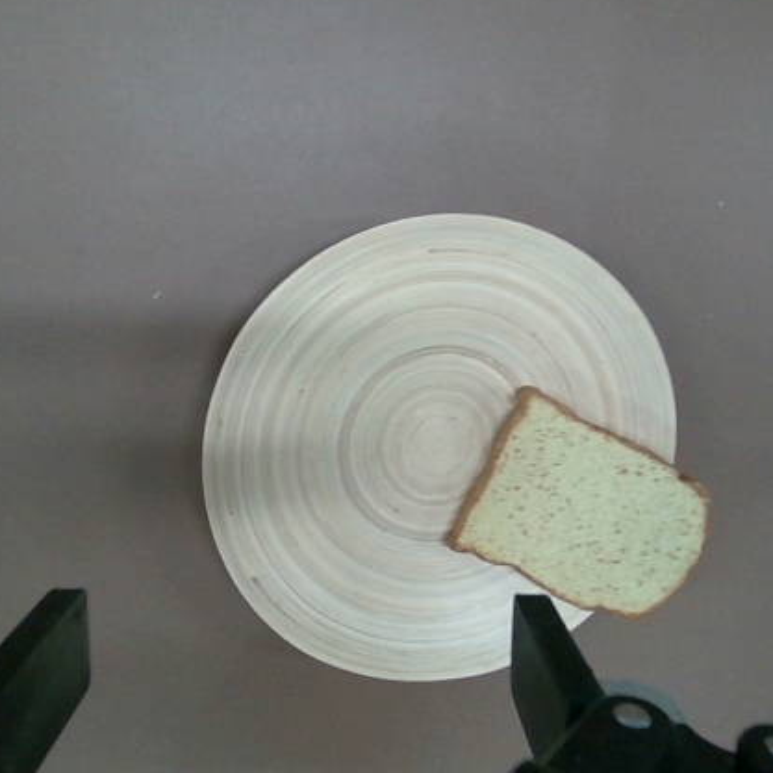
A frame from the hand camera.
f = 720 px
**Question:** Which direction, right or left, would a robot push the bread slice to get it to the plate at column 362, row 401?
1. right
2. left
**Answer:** 2

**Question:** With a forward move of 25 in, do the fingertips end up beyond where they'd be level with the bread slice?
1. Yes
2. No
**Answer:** 1

